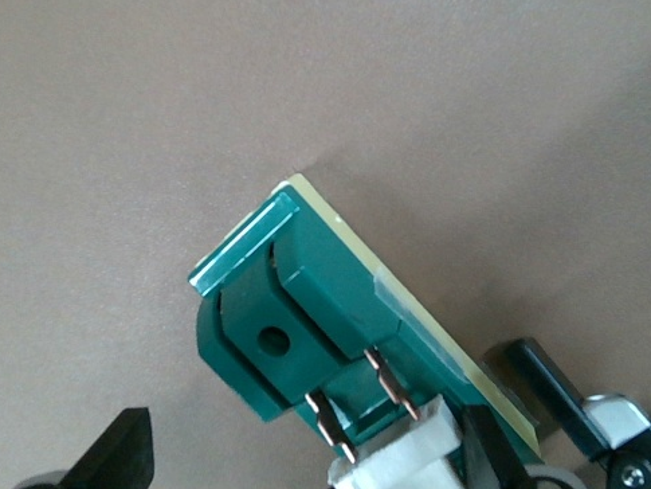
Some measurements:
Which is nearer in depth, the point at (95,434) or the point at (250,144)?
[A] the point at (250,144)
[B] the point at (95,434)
A
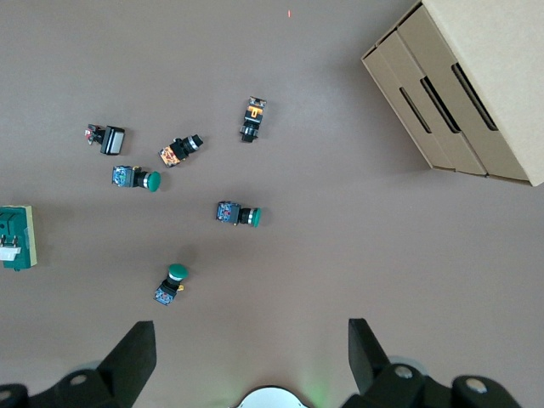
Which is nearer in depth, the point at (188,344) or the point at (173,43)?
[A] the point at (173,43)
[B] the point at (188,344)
A
